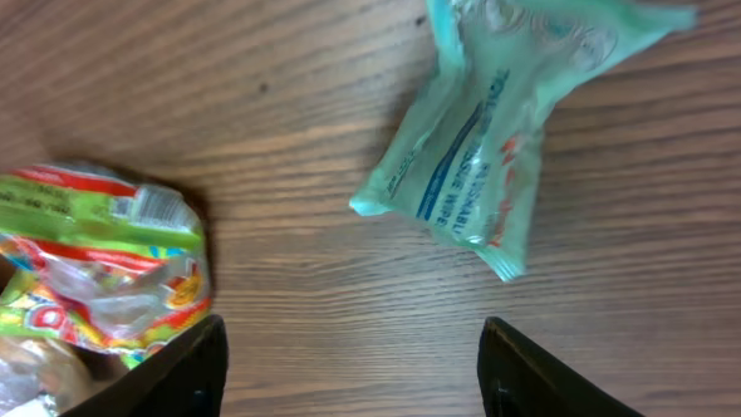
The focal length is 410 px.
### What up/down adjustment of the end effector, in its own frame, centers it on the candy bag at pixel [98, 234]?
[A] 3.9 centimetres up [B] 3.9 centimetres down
[B] 3.9 centimetres down

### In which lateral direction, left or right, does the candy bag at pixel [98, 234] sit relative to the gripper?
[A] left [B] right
[A] left

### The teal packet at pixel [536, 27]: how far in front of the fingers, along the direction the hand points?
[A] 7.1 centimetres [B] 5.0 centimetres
[A] 7.1 centimetres

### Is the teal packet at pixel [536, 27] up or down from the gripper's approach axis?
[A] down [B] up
[B] up

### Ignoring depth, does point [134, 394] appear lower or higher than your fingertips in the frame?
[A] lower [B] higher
[A] lower

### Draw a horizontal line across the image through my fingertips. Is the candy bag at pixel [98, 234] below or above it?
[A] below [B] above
[B] above

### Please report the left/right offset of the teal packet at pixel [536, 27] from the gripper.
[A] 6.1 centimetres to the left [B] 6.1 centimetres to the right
[B] 6.1 centimetres to the right

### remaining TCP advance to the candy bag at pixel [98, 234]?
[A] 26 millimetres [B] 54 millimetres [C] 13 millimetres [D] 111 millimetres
[D] 111 millimetres

